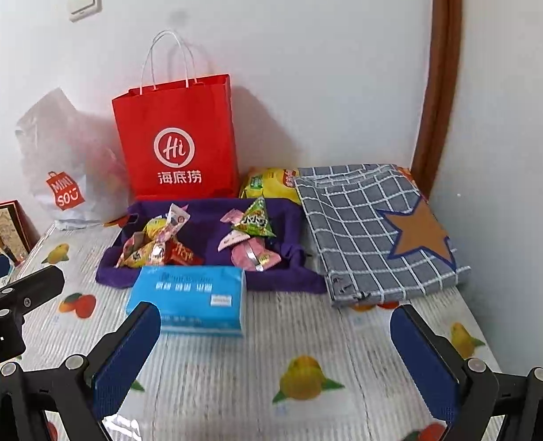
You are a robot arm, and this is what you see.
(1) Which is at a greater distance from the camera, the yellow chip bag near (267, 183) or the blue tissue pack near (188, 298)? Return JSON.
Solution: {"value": "yellow chip bag"}
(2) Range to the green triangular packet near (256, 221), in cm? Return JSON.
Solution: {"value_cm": 44.3}
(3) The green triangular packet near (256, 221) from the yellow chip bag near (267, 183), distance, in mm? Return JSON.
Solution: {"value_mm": 154}
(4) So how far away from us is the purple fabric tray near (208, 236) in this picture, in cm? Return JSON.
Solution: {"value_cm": 50.1}
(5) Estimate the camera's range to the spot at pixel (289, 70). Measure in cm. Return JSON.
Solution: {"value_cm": 50.5}
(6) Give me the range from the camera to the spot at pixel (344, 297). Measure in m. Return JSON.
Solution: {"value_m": 0.347}
